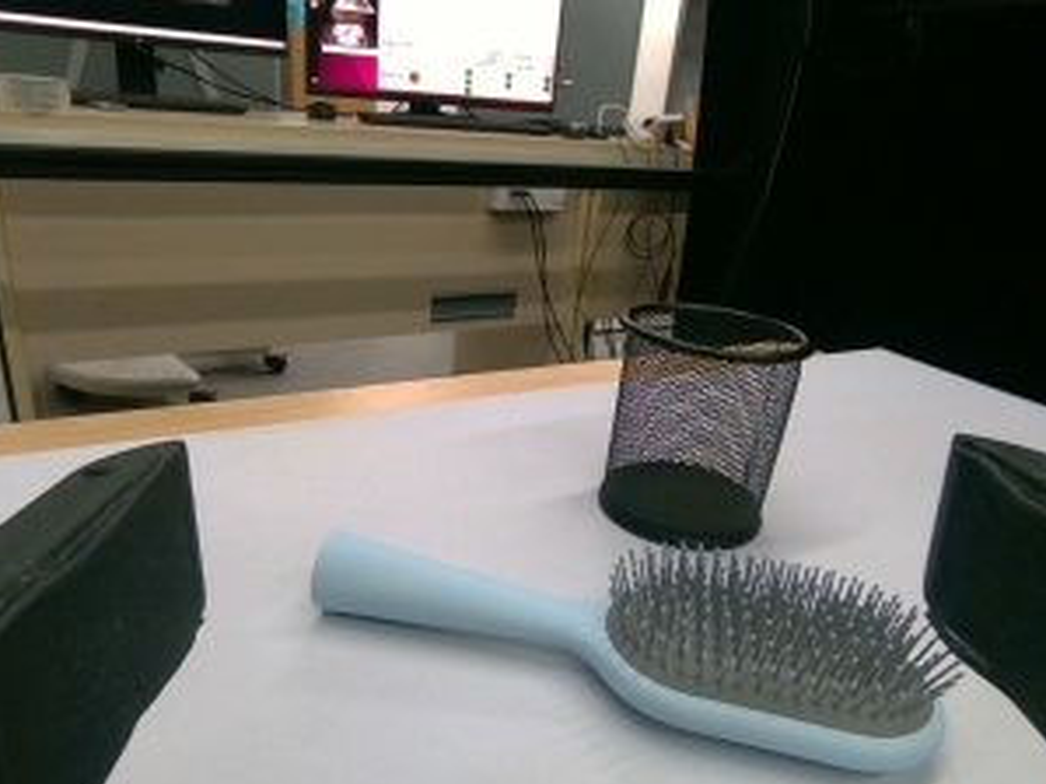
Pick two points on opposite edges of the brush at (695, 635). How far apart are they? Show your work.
Actual size ≈ 21.5 cm
Opposite edges: (323, 545), (938, 695)
Apparent size = √((938 - 323)² + (695 - 545)²) = 633 px
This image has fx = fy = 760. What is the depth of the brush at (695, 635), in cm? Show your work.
Distance from the camera = focal length · actual size / apparent size = 760 · 21.5 / 633 = 25.8 cm
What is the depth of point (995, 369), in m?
1.089
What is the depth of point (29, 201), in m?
1.222
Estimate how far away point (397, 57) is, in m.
1.707
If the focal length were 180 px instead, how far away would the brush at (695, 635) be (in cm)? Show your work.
Distance from the camera = focal length · actual size / apparent size = 180 · 21.5 / 633 = 6.1 cm
